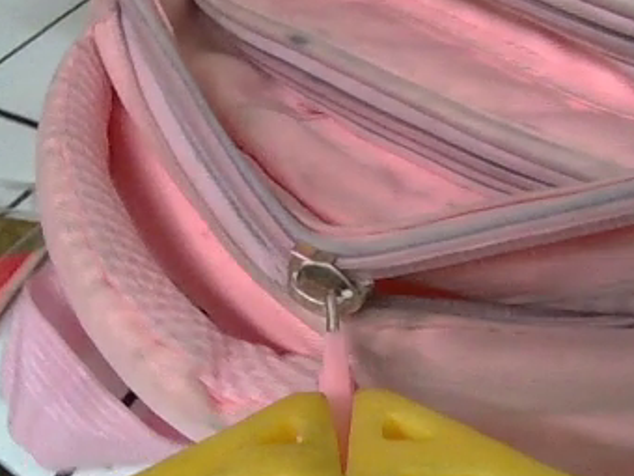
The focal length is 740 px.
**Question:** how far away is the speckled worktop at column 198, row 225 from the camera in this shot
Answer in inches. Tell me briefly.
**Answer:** This photo doesn't show any speckled worktop.

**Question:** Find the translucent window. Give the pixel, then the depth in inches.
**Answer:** I don't see a translucent window.

